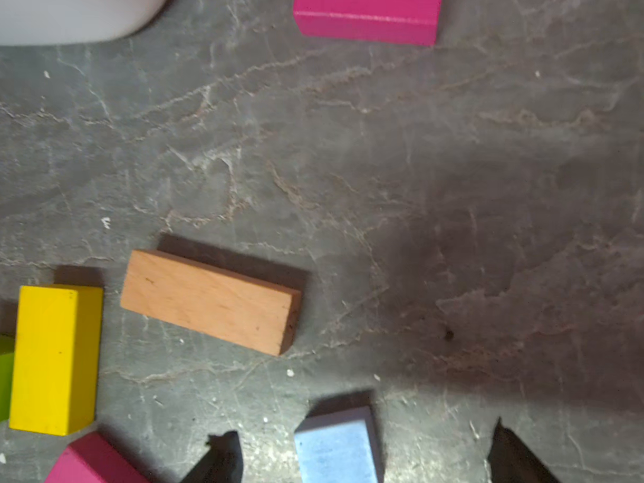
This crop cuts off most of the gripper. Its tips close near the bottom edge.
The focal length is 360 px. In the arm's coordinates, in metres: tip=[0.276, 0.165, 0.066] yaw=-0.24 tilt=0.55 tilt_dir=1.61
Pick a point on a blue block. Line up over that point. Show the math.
Blue block: at (335, 438)
Where the gripper would land: (386, 391)
Gap right in the image ≈ -0.018 m
Gap up in the image ≈ -0.014 m
Image right, in the arm's axes = (cos(yaw), sin(yaw)) = (cos(-0.24), sin(-0.24)) = (0.971, -0.238)
Image up, in the arm's axes = (-sin(yaw), cos(yaw)) = (0.238, 0.971)
Move = gap right × image right + gap up × image up = -0.018 × (0.971, -0.238) + (-0.014) × (0.238, 0.971) = (-0.021, -0.009) m
Target = tip + move = (0.276, 0.165) + (-0.021, -0.009) = (0.255, 0.156) m
Length of the move = √((-0.021)² + (-0.009)²) = 0.023 m
Lined up before moving (within 0.02 m)? 0.023 ≥ 0.02, so no
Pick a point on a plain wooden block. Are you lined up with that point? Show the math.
Plain wooden block: at (240, 309)
Where the gripper would land: (386, 391)
Gap right in the image ≈ -0.059 m
Gap up in the image ≈ 0.033 m
Image right, in the arm's axes = (cos(yaw), sin(yaw)) = (cos(-0.24), sin(-0.24)) = (0.971, -0.238)
Image up, in the arm's axes = (-sin(yaw), cos(yaw)) = (0.238, 0.971)
Move = gap right × image right + gap up × image up = -0.059 × (0.971, -0.238) + 0.033 × (0.238, 0.971) = (-0.049, 0.046) m
Target = tip + move = (0.276, 0.165) + (-0.049, 0.046) = (0.227, 0.211) m
Length of the move = √((-0.049)² + 0.046²) = 0.067 m
Lined up (within 0.02 m)? 0.067 ≥ 0.02, so no
